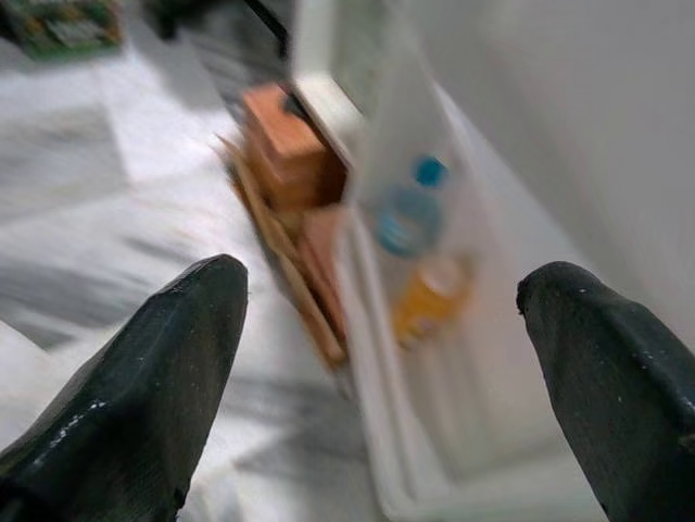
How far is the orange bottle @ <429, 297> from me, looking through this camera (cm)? Roughly 42.3 cm
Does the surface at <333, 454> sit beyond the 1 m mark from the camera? No
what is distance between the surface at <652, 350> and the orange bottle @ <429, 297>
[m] Roughly 0.361 m
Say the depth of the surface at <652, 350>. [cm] Roughly 6.4 cm
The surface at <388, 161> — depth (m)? Roughly 0.450 m
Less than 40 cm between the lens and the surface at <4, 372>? No
